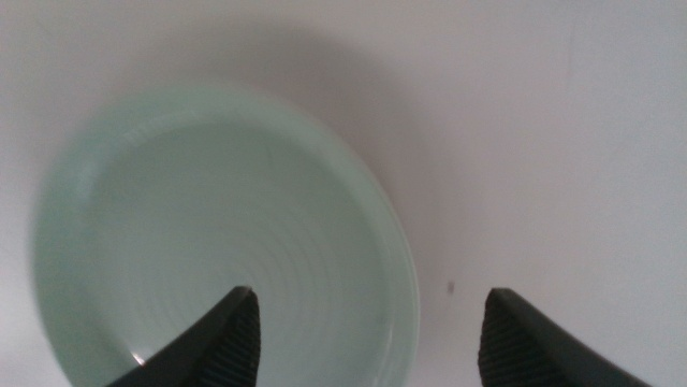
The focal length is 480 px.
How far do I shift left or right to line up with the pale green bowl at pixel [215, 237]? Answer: 70 millimetres left
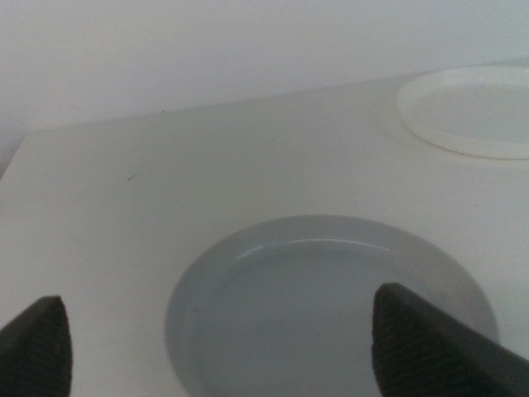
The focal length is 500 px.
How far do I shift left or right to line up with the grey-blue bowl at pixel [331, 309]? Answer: 72 millimetres right
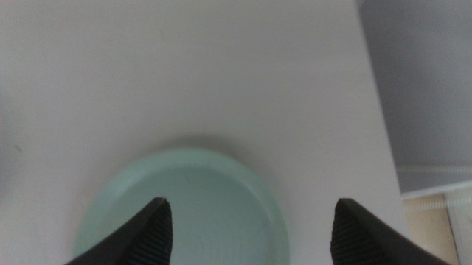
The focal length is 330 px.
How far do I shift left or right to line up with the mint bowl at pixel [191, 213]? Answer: 48 millimetres left
